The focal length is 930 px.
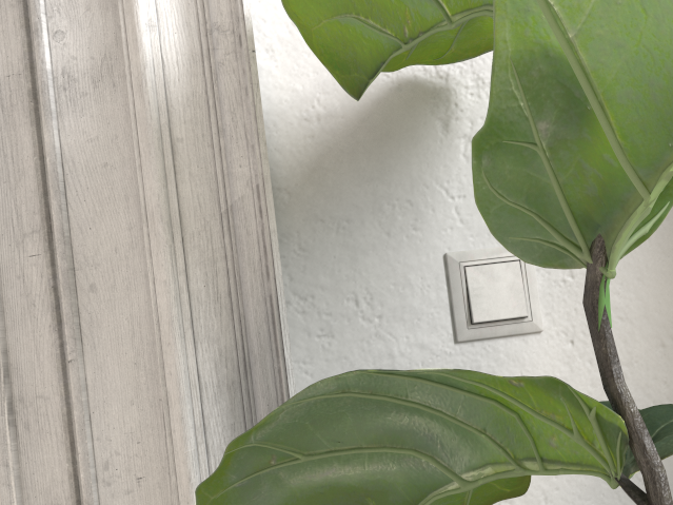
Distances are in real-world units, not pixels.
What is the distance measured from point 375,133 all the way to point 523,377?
400mm

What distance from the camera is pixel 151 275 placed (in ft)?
2.63

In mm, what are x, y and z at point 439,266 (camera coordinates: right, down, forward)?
(92, 12, 828)

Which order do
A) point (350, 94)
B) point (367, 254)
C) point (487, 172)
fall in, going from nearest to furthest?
point (487, 172)
point (350, 94)
point (367, 254)

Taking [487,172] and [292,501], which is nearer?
[487,172]

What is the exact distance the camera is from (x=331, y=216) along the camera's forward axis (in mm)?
823

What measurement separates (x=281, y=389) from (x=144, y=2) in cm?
35

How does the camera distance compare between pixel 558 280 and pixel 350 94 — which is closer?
pixel 350 94

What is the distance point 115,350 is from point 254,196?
0.19 m

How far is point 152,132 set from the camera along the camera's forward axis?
0.80 metres

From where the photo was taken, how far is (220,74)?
2.64ft

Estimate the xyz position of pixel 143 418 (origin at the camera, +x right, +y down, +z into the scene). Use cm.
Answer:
(-17, 14, 81)

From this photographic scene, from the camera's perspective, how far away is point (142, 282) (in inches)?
32.2

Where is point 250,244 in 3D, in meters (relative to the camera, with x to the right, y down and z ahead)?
(-0.07, -0.01, 0.78)

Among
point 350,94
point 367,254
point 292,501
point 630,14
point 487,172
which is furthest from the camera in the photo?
point 367,254

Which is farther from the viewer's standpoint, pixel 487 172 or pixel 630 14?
pixel 487 172

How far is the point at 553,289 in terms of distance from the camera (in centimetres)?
83

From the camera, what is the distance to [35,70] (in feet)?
2.91

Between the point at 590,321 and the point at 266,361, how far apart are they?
37cm

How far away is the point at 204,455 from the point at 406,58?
1.24 ft

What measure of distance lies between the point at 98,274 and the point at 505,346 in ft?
1.20

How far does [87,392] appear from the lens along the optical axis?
0.83 m

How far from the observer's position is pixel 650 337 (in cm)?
84
